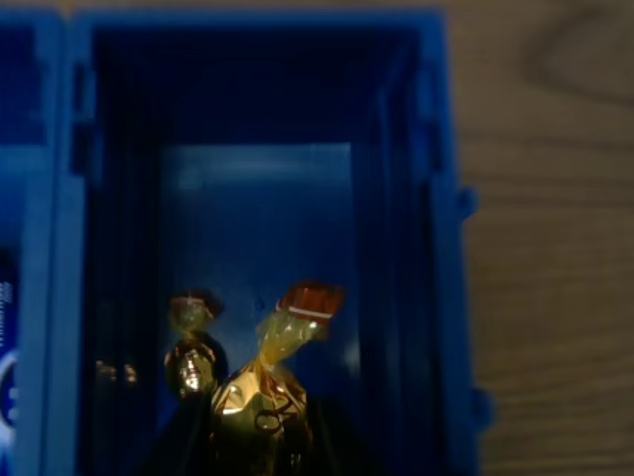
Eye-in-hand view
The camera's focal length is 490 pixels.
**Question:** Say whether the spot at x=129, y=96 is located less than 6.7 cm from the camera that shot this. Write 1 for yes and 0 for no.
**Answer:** 0

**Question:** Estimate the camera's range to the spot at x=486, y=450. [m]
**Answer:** 0.196 m

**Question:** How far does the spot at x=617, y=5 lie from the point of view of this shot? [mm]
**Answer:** 246 mm

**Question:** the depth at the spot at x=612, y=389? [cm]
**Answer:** 20.9 cm

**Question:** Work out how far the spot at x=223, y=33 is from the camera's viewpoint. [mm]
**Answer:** 131 mm

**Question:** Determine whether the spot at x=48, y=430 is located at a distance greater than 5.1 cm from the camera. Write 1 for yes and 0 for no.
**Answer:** 1

